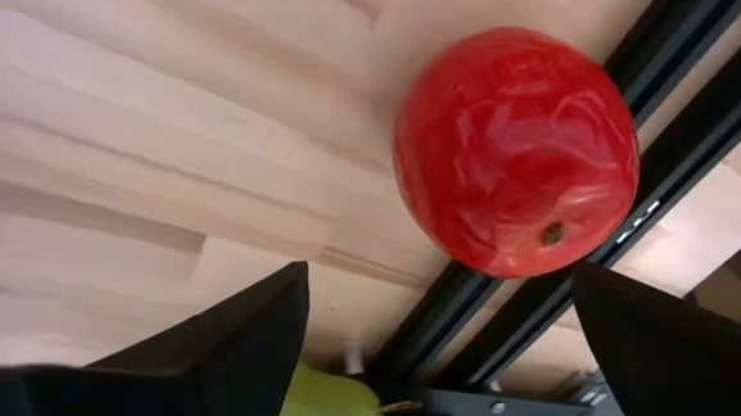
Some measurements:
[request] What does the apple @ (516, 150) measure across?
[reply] About 76 millimetres.
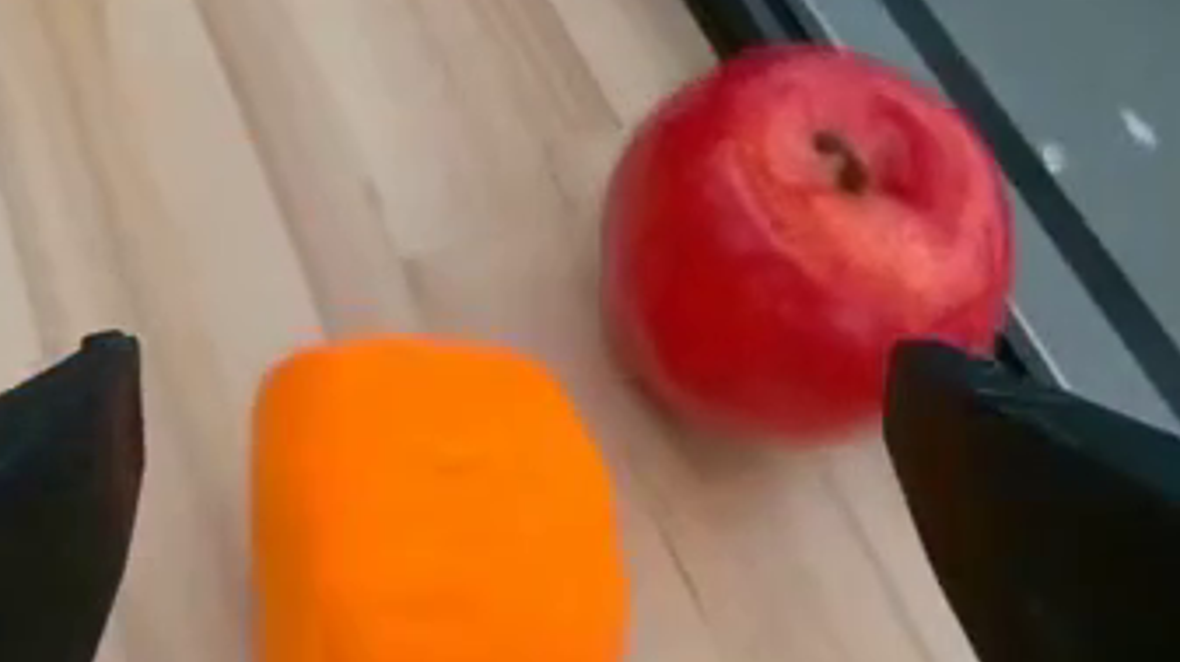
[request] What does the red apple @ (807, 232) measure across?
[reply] About 75 millimetres.
